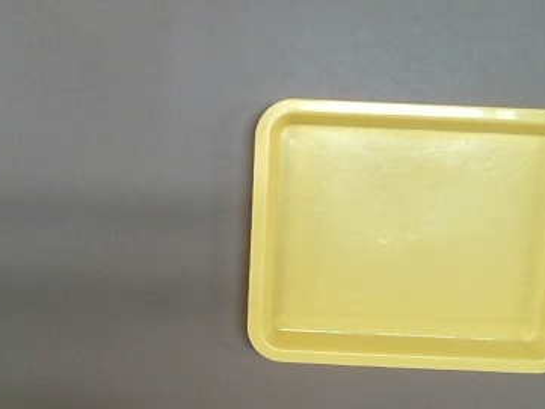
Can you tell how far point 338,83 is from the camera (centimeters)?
Approximately 59 centimeters.
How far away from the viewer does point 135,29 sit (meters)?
That's 0.58 meters.
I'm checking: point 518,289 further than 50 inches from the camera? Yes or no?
no
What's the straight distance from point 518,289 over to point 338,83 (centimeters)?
My estimate is 28 centimeters.
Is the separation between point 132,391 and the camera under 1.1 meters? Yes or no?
yes
